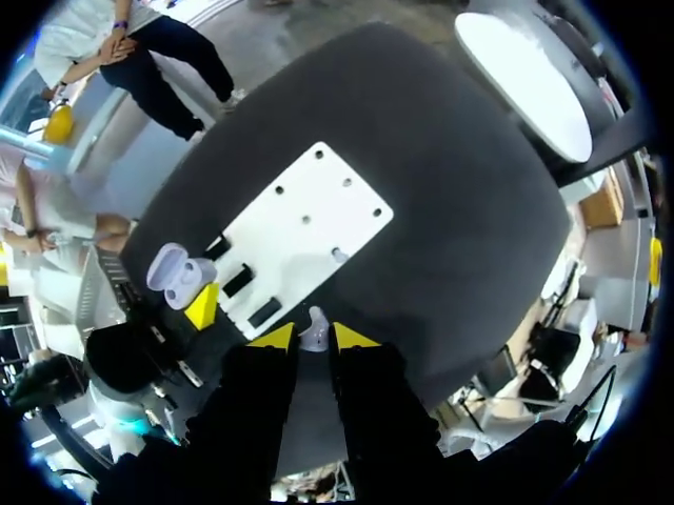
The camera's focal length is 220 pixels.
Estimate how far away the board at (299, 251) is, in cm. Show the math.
True span: about 16.0 cm
Edges: (253, 200), (325, 280)
Apparent span = sqrt((325 - 253)^2 + (280 - 200)^2) = 108 px
Distance from the camera = focal length * true span / apparent span = 220 * 16.0 / 108 = 32.6 cm
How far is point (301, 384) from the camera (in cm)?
31.0
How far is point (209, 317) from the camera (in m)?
0.165
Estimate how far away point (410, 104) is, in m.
0.305
